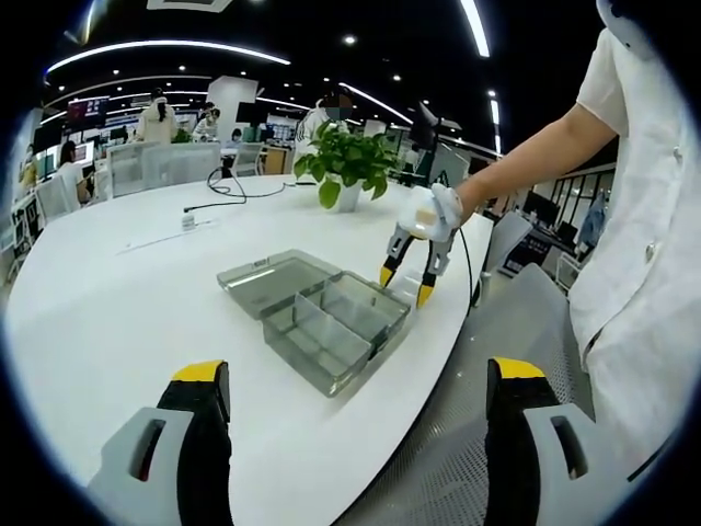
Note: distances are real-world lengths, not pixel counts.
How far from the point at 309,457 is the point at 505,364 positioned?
0.178 meters

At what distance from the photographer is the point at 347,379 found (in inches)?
8.61

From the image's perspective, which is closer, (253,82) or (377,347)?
(377,347)

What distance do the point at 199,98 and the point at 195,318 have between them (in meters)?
6.880

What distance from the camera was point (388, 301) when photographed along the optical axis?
323mm

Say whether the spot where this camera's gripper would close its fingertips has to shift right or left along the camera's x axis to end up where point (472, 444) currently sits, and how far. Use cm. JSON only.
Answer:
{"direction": "right", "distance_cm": 9.7}

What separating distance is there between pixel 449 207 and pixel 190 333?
1.192 ft

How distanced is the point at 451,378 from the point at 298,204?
0.732 metres

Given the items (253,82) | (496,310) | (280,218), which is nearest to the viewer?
(496,310)

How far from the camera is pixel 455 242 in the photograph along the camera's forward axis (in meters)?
0.782

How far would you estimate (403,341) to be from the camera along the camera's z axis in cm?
31.0

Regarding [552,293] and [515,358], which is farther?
[552,293]

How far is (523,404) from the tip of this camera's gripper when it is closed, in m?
0.084

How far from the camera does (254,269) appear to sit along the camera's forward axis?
34.3cm

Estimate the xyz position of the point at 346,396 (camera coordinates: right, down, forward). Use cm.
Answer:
(-1.0, 14.4, 21.7)

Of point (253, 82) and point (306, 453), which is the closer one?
point (306, 453)

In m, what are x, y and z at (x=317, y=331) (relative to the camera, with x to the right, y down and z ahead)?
(-0.048, 0.087, 0.278)

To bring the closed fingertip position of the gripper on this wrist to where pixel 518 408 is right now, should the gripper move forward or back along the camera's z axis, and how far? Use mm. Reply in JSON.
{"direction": "back", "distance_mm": 59}

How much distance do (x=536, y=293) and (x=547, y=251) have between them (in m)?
2.778

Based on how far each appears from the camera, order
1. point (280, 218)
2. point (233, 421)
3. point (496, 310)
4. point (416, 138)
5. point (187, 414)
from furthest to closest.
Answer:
point (416, 138)
point (280, 218)
point (496, 310)
point (233, 421)
point (187, 414)

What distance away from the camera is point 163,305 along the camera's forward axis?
248 millimetres

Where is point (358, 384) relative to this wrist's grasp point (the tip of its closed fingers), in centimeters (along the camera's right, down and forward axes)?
(0.0, 7.9, 11.8)

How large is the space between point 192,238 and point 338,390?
45.8 cm

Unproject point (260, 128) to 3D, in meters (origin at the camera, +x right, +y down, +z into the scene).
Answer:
(-1.706, -2.378, 3.375)

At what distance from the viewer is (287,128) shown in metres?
5.015

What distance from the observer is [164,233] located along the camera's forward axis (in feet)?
1.367

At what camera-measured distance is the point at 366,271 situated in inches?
18.40
